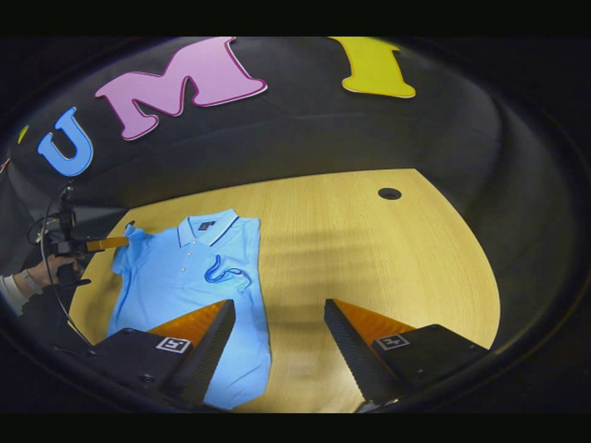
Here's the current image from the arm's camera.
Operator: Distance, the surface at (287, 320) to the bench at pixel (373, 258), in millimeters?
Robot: 197 mm.
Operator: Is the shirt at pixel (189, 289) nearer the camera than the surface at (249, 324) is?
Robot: No.
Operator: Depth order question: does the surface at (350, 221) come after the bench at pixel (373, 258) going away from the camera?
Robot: Yes.
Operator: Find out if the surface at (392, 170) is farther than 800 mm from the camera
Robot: No.
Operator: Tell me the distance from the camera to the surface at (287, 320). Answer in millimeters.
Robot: 274 mm.
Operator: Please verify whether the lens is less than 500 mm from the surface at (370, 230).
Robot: Yes.
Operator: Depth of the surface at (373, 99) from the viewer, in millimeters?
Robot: 364 mm.
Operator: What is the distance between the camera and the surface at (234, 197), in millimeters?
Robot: 574 mm.
